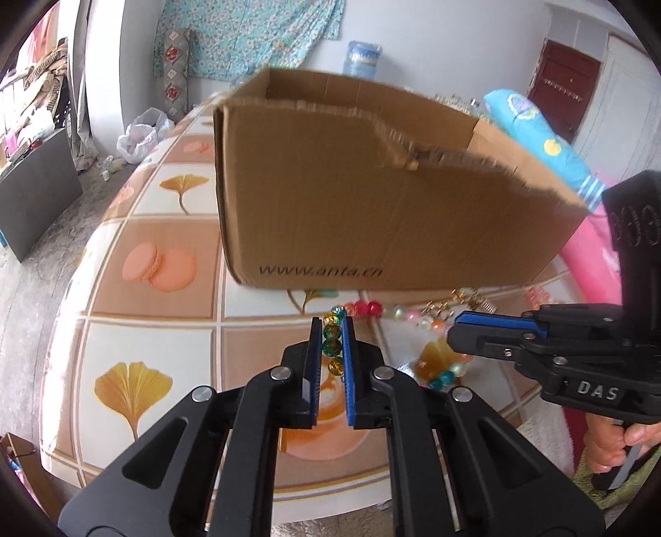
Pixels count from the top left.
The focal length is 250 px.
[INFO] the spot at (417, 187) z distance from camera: 11 cm.
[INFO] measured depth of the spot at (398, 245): 14 cm.
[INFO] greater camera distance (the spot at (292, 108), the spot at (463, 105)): The spot at (463, 105).
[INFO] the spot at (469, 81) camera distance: 171 cm.
